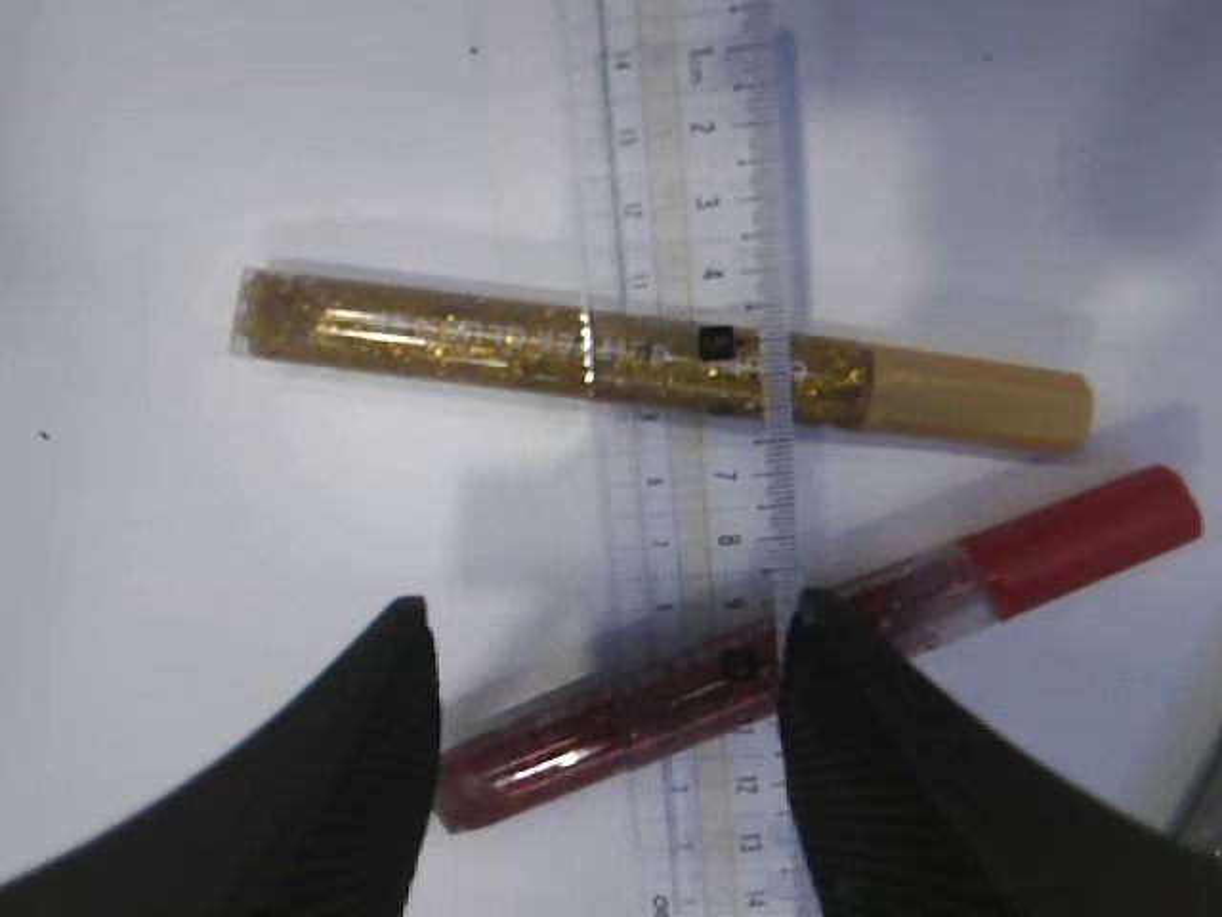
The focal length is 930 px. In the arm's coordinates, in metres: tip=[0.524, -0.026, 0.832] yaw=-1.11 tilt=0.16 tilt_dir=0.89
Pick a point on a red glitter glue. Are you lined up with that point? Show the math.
Red glitter glue: pixel (699, 696)
Going straight down, the gripper lands at: (617, 512)
Offset right in the image ≈ 0.014 m
Offset up in the image ≈ -0.025 m
Image right, in the arm's axes = (cos(yaw), sin(yaw)) = (cos(-1.11), sin(-1.11)) = (0.445, -0.896)
Image up, in the arm's axes = (-sin(yaw), cos(yaw)) = (0.896, 0.445)
Move = offset right × image right + offset up × image up = 0.014 × (0.445, -0.896) + (-0.025) × (0.896, 0.445) = (-0.016, -0.024) m
Target = tip + move = (0.524, -0.026) + (-0.016, -0.024) = (0.508, -0.050) m
Length of the move = √((-0.016)² + (-0.024)²) = 0.029 m
Lined up (within 0.02 m)? 0.029 ≥ 0.02, so no
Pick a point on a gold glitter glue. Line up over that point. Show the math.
Gold glitter glue: pixel (650, 356)
Going straight down, the gripper lands at: (617, 512)
Offset right in the image ≈ 0.005 m
Offset up in the image ≈ 0.029 m
Image right, in the arm's axes = (cos(yaw), sin(yaw)) = (cos(-1.11), sin(-1.11)) = (0.445, -0.896)
Image up, in the arm's axes = (-sin(yaw), cos(yaw)) = (0.896, 0.445)
Move = offset right × image right + offset up × image up = 0.005 × (0.445, -0.896) + 0.029 × (0.896, 0.445) = (0.028, 0.008) m
Target = tip + move = (0.524, -0.026) + (0.028, 0.008) = (0.552, -0.018) m
Length of the move = √(0.028² + 0.008²) = 0.029 m
Lined up already (within 0.02 m)? 0.029 ≥ 0.02, so no
